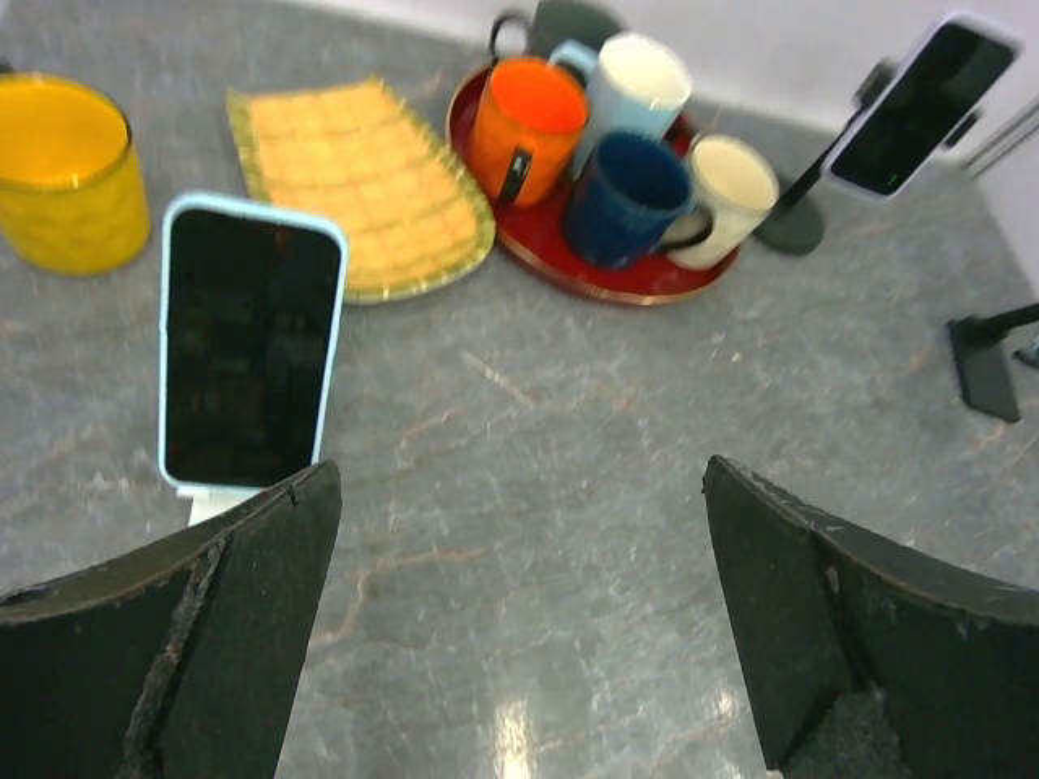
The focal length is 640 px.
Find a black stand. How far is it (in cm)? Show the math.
Position in the image: (986, 388)
Opposite edges: (993, 317), (1014, 420)
Span in the image = √((1014 − 993)² + (420 − 317)²) = 105 px
Real span ≈ 11.3 cm
Depth = focal length × real span ÷ span in the image = 640 × 11.3 ÷ 105 = 68.9 cm
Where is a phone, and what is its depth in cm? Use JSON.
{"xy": [935, 88], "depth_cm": 50.2}
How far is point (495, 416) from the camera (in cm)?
46.7
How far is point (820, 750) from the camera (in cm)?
9.0
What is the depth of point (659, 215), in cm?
49.0
